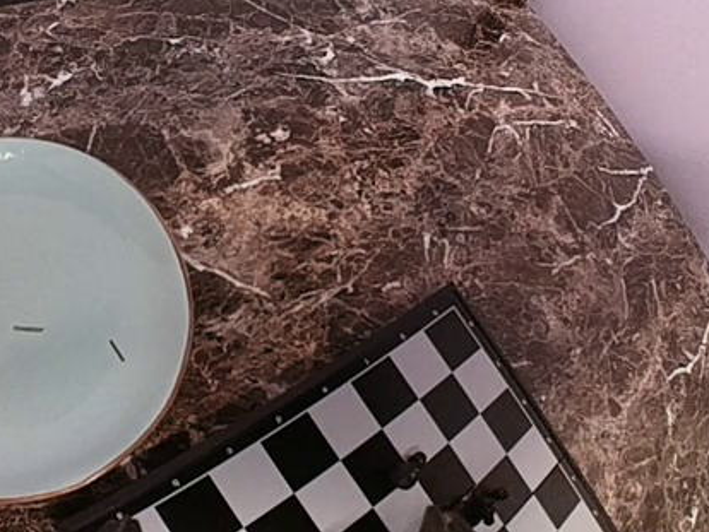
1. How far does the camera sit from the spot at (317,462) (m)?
0.294 meters.
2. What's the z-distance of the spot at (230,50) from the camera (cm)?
42.3 centimeters.
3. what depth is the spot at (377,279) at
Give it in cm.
38.4 centimeters.
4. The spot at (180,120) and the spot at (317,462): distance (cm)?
23.5 centimeters.
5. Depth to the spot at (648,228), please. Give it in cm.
56.7 centimeters.
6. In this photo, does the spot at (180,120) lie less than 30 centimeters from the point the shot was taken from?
No.
